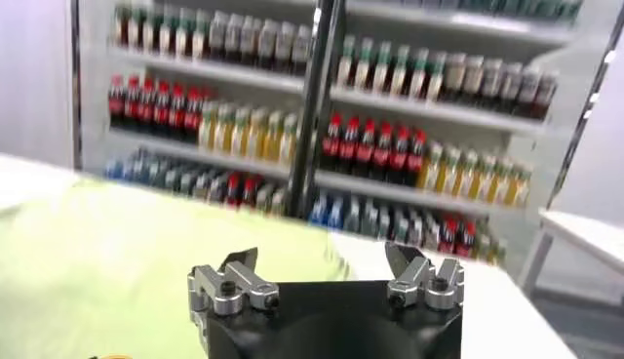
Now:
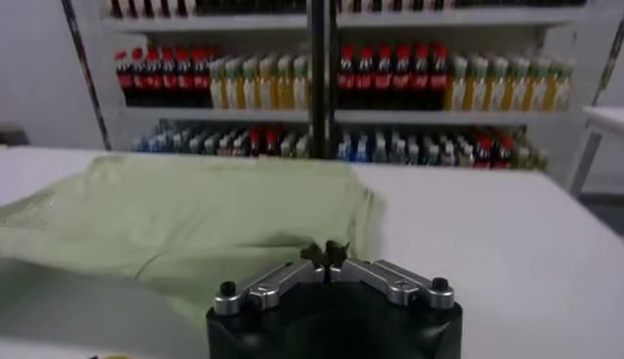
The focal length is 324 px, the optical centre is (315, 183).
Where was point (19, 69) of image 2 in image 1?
out of view
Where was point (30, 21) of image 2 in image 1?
out of view
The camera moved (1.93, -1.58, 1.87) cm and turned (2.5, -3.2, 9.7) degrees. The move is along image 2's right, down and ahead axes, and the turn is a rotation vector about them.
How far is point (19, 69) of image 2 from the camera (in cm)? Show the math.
In image 1: out of view, so can't triangulate
Depth ≈ 215.7 cm
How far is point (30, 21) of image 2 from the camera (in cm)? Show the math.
In image 1: out of view, so can't triangulate
Depth ≈ 200.3 cm
